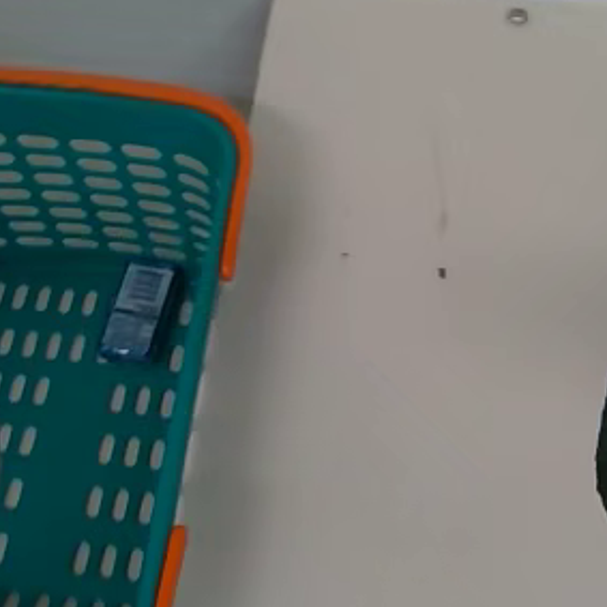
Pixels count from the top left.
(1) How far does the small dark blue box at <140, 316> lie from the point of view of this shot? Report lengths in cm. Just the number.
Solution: 60.1
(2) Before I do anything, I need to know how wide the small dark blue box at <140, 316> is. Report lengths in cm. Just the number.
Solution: 4.4
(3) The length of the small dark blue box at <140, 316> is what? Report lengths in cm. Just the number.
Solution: 7.8
